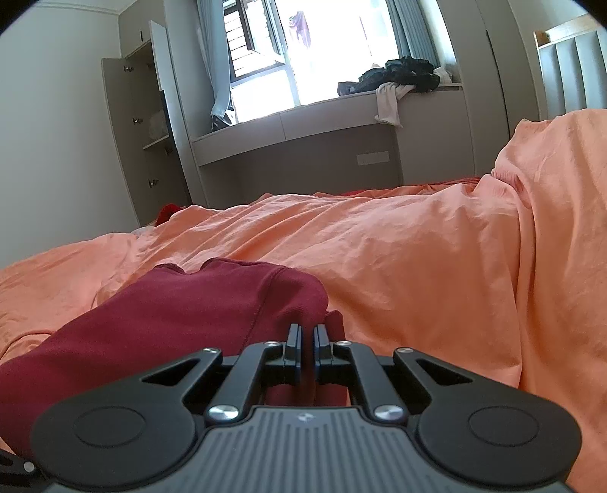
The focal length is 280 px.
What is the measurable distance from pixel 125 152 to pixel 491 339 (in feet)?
7.705

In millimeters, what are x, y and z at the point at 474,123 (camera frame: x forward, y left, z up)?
(1263, -975, 811)

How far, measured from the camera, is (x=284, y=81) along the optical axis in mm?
2004

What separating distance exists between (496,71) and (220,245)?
1761 mm

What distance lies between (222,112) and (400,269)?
6.712ft

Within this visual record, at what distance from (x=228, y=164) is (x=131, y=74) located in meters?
1.260

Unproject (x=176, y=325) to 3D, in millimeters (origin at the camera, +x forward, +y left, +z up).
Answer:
(158, 81, -39)

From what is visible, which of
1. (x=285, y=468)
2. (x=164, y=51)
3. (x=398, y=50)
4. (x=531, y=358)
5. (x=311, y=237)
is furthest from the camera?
(x=398, y=50)

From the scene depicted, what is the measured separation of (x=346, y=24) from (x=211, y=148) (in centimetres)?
167.8

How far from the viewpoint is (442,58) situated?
133.0cm

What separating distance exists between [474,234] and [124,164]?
7.386 feet

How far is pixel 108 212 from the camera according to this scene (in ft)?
5.274

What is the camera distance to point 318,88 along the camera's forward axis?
6.888 feet

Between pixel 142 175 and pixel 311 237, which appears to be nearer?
pixel 311 237

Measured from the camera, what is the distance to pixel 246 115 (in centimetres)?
217.7

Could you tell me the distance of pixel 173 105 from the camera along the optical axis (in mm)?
1521

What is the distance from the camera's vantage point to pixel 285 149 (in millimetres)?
2123

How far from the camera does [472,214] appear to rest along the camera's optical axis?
0.265m

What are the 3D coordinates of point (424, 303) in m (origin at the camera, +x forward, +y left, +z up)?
(0.225, -0.101, -0.035)

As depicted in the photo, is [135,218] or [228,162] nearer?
[135,218]

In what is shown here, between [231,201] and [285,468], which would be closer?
[285,468]

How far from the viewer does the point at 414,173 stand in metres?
1.512

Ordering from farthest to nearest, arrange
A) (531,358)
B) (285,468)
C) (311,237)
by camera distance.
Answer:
(311,237) > (531,358) > (285,468)
